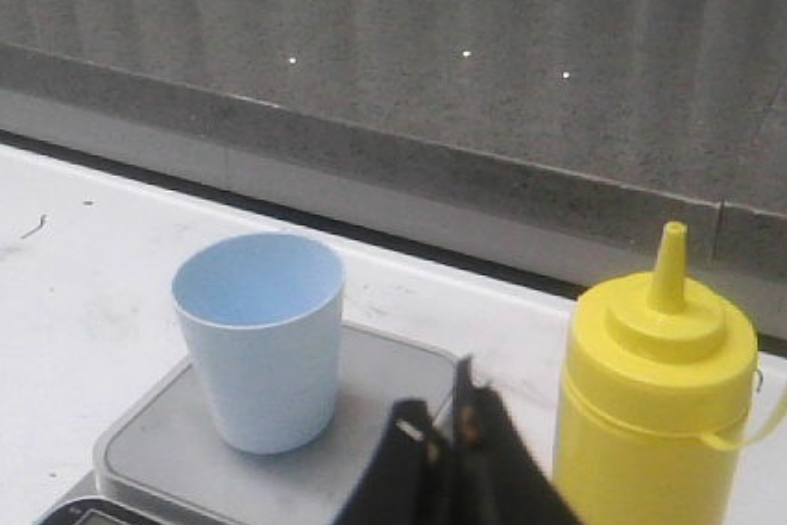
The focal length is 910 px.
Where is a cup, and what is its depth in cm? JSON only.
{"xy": [259, 294], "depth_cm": 42.8}
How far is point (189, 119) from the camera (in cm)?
68.0
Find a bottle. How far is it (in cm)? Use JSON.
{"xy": [662, 357], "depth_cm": 28.8}
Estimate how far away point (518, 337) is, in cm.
56.7
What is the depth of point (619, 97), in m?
0.659
